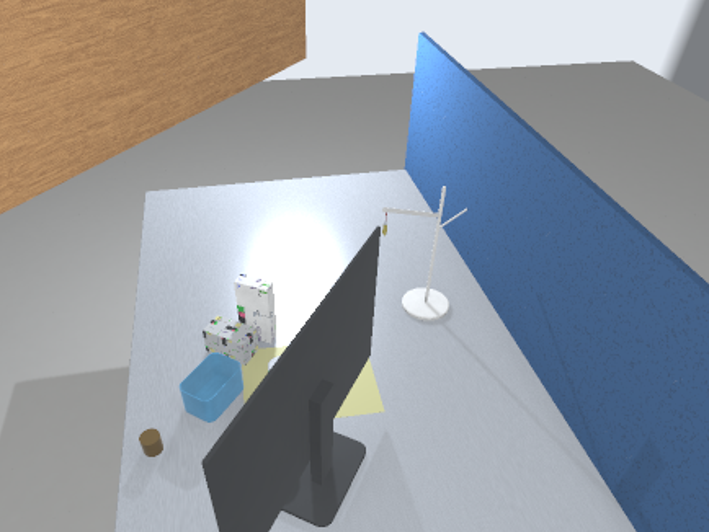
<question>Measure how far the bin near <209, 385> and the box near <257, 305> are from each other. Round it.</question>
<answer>Just about 0.2m.</answer>
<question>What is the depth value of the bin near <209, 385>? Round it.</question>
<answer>Approximately 1.4m.</answer>
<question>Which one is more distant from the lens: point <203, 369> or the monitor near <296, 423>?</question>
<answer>Point <203, 369> is the farther one.</answer>
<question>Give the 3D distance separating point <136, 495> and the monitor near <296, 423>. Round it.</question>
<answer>Best guess: 0.4m.</answer>
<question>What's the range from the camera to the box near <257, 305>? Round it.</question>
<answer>Around 1.4m.</answer>
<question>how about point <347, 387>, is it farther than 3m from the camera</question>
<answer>nope</answer>
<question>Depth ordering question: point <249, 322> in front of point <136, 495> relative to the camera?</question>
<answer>nope</answer>
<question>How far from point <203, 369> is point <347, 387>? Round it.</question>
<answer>About 0.4m, straight-line.</answer>
